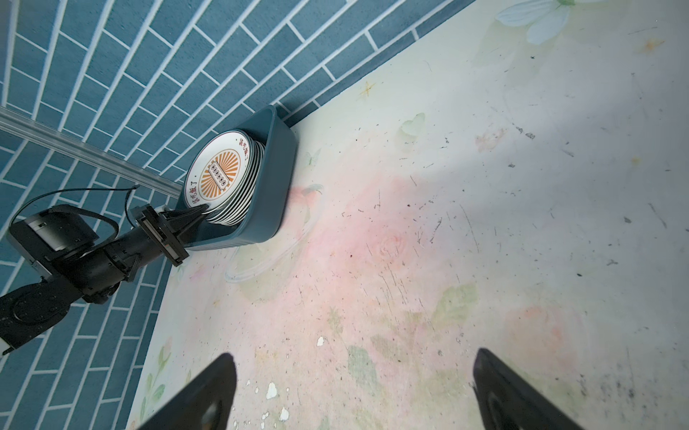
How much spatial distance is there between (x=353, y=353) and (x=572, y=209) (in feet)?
0.80

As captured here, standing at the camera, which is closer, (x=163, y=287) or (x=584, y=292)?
(x=584, y=292)

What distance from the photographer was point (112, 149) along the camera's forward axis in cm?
63.4

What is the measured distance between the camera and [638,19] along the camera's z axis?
0.716 feet

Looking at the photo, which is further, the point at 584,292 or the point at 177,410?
the point at 584,292

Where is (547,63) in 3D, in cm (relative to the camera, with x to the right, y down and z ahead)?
(20.4, -15.7, 25.2)

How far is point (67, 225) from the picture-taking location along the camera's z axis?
328mm

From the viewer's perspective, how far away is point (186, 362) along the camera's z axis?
472 millimetres

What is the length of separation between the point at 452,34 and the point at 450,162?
196mm

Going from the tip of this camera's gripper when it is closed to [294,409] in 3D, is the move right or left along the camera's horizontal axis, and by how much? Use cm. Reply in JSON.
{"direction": "left", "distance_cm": 6.7}

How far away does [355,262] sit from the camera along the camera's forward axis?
1.027ft

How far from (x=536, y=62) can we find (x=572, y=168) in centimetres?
12.7

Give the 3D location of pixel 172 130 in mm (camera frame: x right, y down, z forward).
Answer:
(-424, -210, 578)

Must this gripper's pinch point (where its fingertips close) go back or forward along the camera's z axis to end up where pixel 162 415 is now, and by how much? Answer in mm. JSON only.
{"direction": "back", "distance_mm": 29}

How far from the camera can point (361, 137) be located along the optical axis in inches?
15.11

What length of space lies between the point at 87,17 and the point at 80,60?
9.7 cm

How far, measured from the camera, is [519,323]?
19.8 cm

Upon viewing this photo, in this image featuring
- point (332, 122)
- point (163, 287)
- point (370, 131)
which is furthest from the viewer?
point (163, 287)

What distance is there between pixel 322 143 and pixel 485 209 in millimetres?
300

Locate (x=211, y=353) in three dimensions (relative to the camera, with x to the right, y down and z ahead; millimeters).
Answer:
(-248, 215, 433)

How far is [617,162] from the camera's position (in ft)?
0.64

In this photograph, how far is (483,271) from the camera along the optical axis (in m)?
0.23

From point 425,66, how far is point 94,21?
1.698 feet

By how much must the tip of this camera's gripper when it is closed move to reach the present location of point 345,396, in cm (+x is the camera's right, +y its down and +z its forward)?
(-0.5, 12.4, 17.0)

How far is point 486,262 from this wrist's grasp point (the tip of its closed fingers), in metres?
0.18

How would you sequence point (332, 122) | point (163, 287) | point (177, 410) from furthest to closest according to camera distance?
point (163, 287)
point (332, 122)
point (177, 410)

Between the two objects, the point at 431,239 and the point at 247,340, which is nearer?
the point at 431,239
